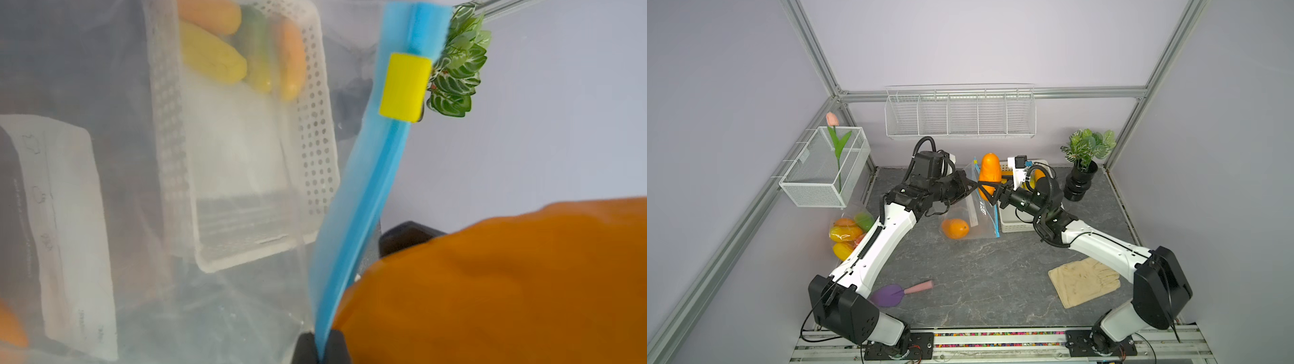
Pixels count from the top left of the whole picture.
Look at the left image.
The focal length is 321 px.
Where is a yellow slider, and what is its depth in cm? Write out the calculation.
Pixel: (404, 85)
Edge pixels: (386, 82), (425, 92)
Span in the image = √((425 - 386)² + (92 - 82)²) = 40 px
True span ≈ 1.3 cm
Distance from the camera = focal length · true span / span in the image = 321 · 1.3 / 40 = 10.4 cm
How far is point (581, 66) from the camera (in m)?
0.587
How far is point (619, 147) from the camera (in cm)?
55.6
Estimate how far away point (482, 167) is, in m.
0.678
